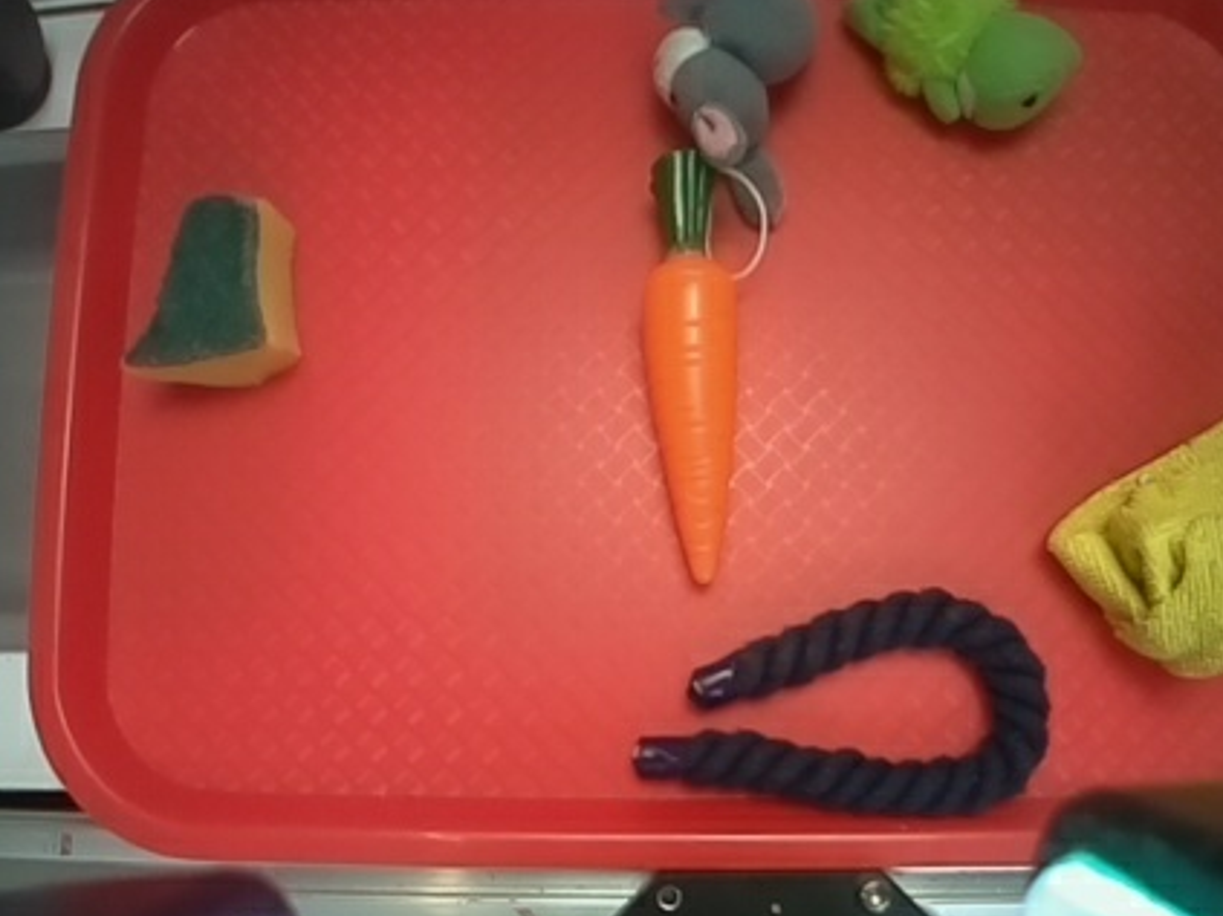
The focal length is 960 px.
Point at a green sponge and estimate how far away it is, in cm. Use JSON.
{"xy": [221, 296], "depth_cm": 27.3}
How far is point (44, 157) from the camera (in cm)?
30.5
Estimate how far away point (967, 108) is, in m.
0.297
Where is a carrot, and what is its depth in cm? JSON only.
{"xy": [695, 411], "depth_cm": 28.3}
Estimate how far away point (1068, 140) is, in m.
0.309
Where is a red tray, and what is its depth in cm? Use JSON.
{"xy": [394, 729], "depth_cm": 29.0}
